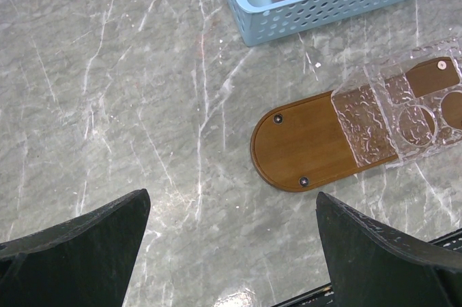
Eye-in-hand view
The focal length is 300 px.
[request] Please report the distance between the fingertips and the blue basket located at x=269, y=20. Answer in inches. Roughly is fine. Leave out the unit.
[reply] 10
